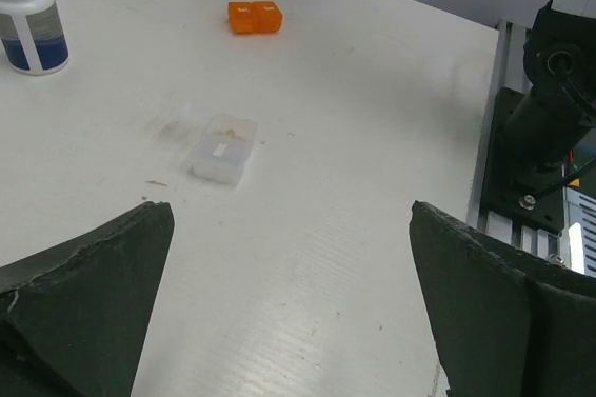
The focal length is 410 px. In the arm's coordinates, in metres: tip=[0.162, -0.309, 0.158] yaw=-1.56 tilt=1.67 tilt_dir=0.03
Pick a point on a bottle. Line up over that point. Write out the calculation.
Bottle: pixel (21, 5)
Going straight down, the gripper lands at: (252, 354)
Error right in the image ~ -0.215 m
Error up in the image ~ 0.229 m
Image right, in the arm's axes = (cos(yaw), sin(yaw)) = (cos(-1.56), sin(-1.56)) = (0.011, -1.000)
Image up, in the arm's axes = (-sin(yaw), cos(yaw)) = (1.000, 0.011)
Move = error right * image right + error up * image up = -0.215 * (0.011, -1.000) + 0.229 * (1.000, 0.011) = (0.227, 0.218) m
Goal = tip + move = (0.162, -0.309) + (0.227, 0.218) = (0.389, -0.091) m
Length of the move = sqrt(0.227**2 + 0.218**2) = 0.315 m
Already lined up (within 0.02 m)? 0.315 >= 0.02, so no
